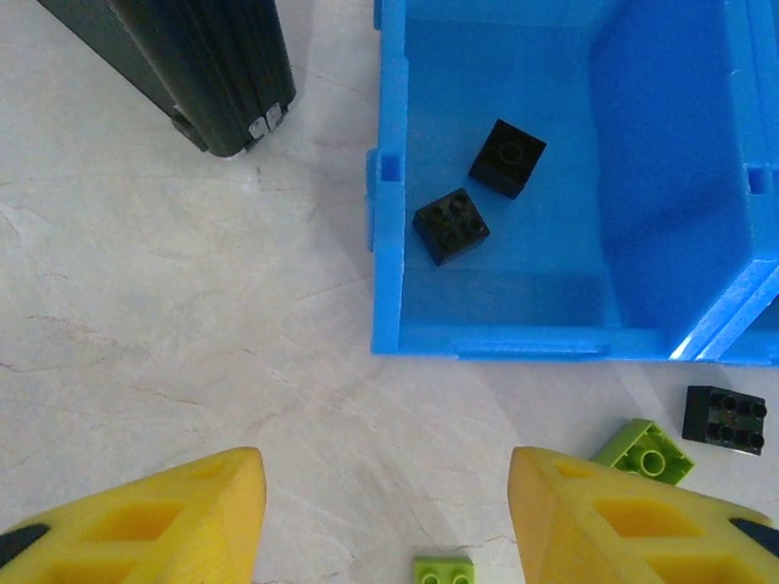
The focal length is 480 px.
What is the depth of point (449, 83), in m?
0.31
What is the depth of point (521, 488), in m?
0.09
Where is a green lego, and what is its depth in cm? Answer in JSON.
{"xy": [644, 449], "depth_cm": 25.0}
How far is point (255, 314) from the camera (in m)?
0.28
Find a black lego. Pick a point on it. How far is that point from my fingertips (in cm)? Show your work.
Where the fingertips would meet: pixel (386, 474), depth ~ 9.3 cm
Black lego: pixel (726, 417), depth ~ 25.9 cm
Forward = object depth - fingertip depth = 25.9 - 9.3 = 16.6 cm
Right of the fingertips ~ 18.8 cm
Down from the fingertips ~ 3.3 cm
Distance = sqrt(forward**2 + right**2 + down**2) = sqrt(16.6**2 + 18.8**2 + 3.3**2) = 25.3 cm
